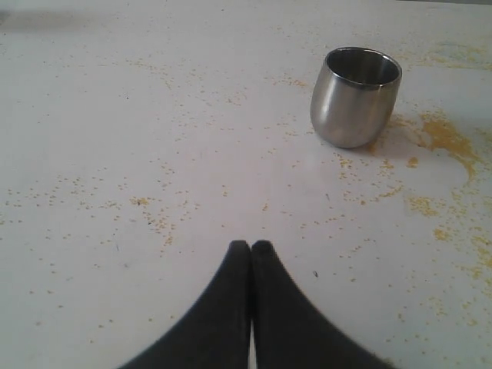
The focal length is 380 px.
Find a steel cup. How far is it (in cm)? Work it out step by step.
Location: (354, 95)
Edges: (337, 147), (370, 49)
Size in the image = sqrt((370 - 337)^2 + (147 - 49)^2) = 103 px
True size ≈ 9.3 cm
Depth = focal length * true size / size in the image = 380 * 9.3 / 103 = 34.3 cm
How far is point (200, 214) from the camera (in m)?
0.289
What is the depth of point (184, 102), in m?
0.399
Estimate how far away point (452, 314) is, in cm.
24.3
